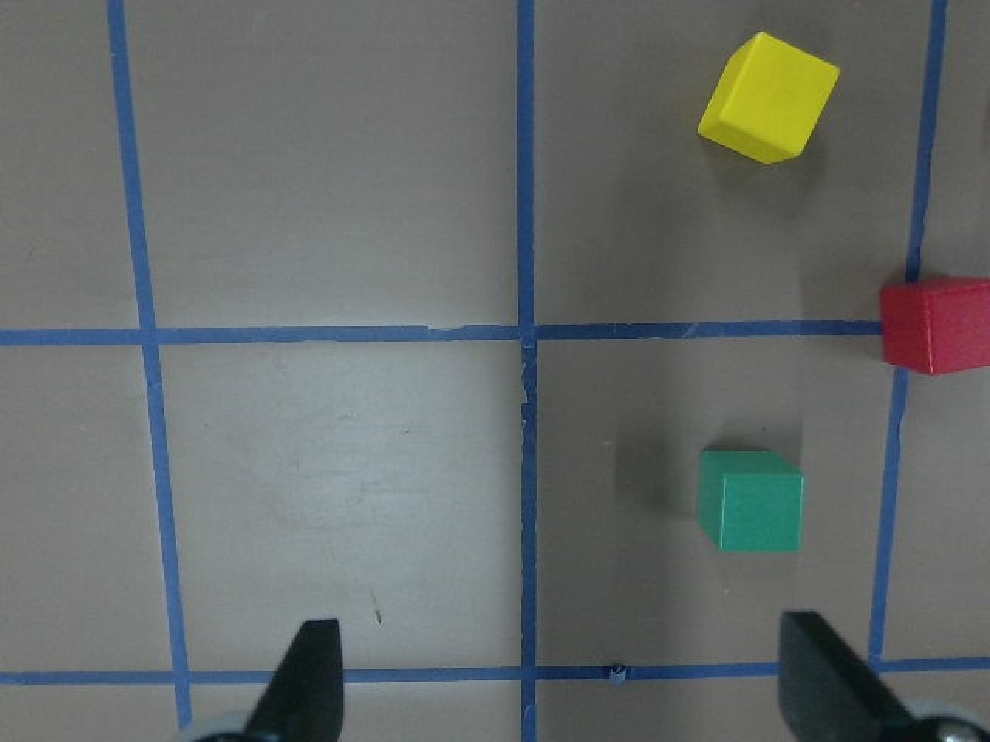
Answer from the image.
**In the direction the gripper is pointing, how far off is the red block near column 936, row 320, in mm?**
255 mm

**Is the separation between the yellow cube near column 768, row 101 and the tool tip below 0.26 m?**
no

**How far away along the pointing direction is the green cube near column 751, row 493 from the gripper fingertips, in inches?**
10.2 in

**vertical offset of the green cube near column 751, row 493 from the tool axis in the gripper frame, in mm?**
43 mm down

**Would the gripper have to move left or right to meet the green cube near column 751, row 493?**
right

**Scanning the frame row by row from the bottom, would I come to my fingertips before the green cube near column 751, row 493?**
yes

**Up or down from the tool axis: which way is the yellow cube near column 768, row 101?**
up

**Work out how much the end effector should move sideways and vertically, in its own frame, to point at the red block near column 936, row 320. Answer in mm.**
233 mm to the right; 59 mm up

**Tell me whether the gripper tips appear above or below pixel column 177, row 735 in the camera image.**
above

